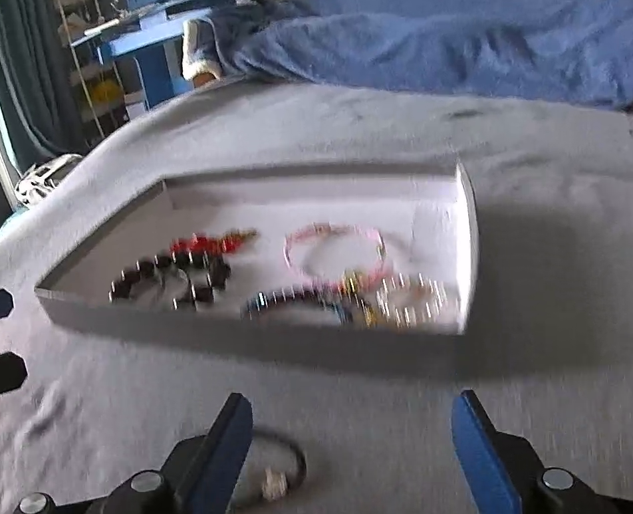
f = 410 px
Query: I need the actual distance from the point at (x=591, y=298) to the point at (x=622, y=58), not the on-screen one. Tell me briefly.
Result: My estimate is 0.760 m.
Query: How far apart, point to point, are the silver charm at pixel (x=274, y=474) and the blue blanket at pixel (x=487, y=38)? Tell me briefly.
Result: About 0.949 m.
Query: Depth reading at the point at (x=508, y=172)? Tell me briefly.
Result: I'd say 0.390 m.
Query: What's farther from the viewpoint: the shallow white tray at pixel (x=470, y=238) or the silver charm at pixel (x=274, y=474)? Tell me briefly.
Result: The shallow white tray lies farther out.
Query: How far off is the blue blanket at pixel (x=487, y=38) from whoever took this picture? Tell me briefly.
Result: 0.779 m.
